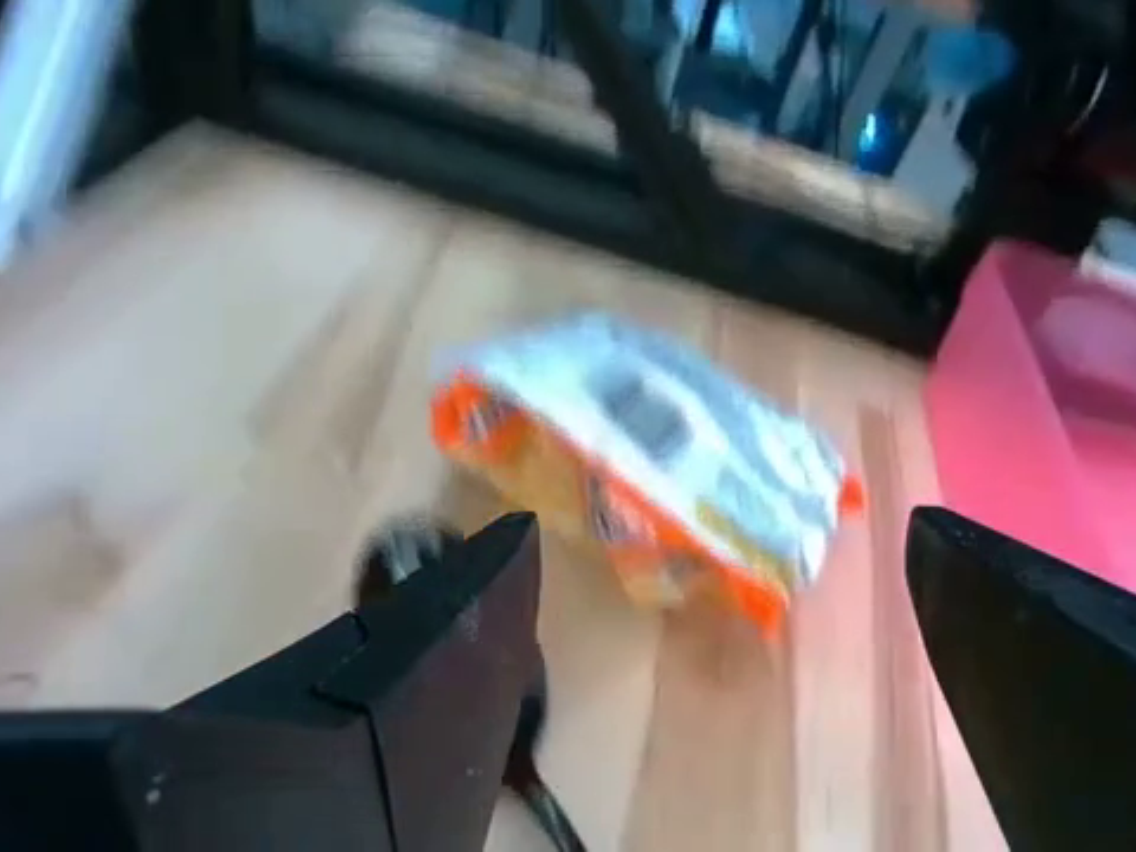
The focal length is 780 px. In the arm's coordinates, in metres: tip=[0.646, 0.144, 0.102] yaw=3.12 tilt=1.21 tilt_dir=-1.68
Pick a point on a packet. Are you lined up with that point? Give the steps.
Packet: at (635, 483)
Spot straight below the gripper: (605, 831)
Gap right in the picture ≈ -0.008 m, ignoring height (the point only appears right of the landing spot because of the viewpoint)
Gap up in the picture ≈ 0.056 m
Picture right, in the arm's axes = (cos(yaw), sin(yaw)) = (cos(3.12), sin(3.12)) = (-1.000, 0.022)
Picture up, in the arm's axes = (-sin(yaw), cos(yaw)) = (-0.022, -1.000)
Move = gap right × picture right + gap up × picture up = -0.008 × (-1.000, 0.022) + 0.056 × (-0.022, -1.000) = (0.007, -0.056) m
New position = tip + move = (0.646, 0.144) + (0.007, -0.056) = (0.653, 0.088) m
Distance to move = √(0.007² + (-0.056)²) = 0.056 m
Lined up (within 0.02 m)? 0.056 ≥ 0.02, so no
